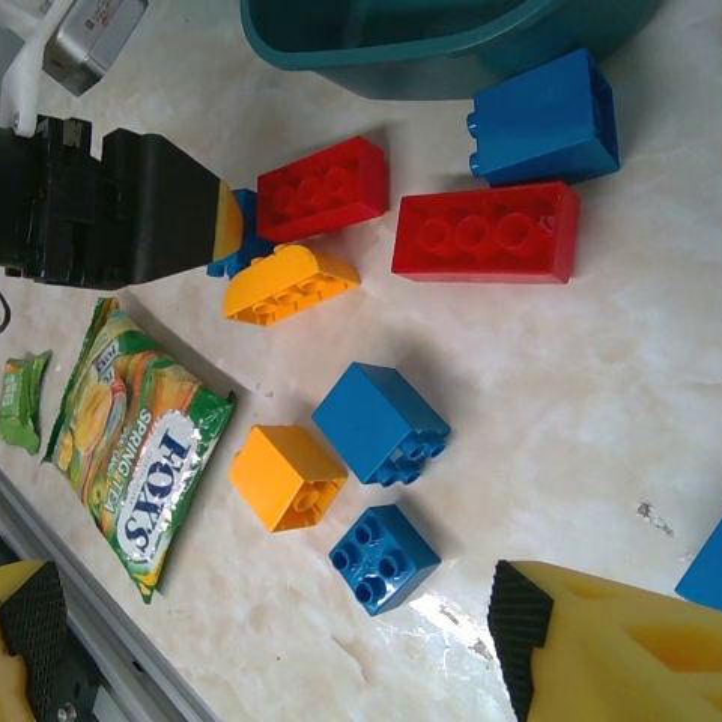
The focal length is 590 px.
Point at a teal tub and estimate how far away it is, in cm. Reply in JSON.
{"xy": [384, 48], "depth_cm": 19.8}
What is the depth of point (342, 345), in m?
0.283
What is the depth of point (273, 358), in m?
0.314
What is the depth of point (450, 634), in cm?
23.3
